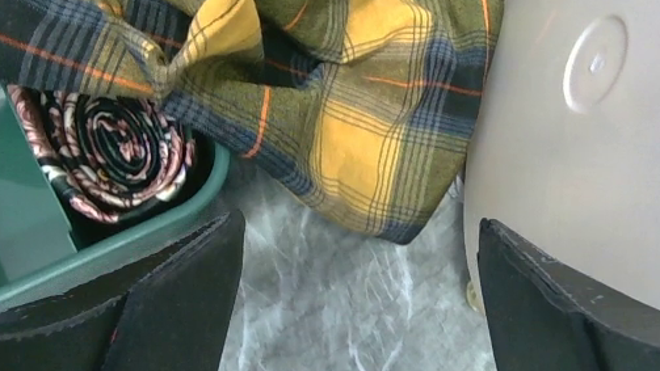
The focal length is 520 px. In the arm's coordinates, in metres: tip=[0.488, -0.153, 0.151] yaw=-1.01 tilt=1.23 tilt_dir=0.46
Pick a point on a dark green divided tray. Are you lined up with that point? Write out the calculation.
Dark green divided tray: at (28, 254)
Spot straight below the gripper: (300, 280)
Error right in the image ≈ -0.129 m
Error up in the image ≈ 0.005 m
Image right, in the arm's axes = (cos(yaw), sin(yaw)) = (cos(-1.01), sin(-1.01)) = (0.532, -0.847)
Image up, in the arm's axes = (-sin(yaw), cos(yaw)) = (0.847, 0.532)
Move = error right × image right + error up × image up = -0.129 × (0.532, -0.847) + 0.005 × (0.847, 0.532) = (-0.064, 0.112) m
Target = tip + move = (0.488, -0.153) + (-0.064, 0.112) = (0.424, -0.041) m
Distance to move = √((-0.064)² + 0.112²) = 0.129 m
Lined up (within 0.02 m)? 0.129 ≥ 0.02, so no
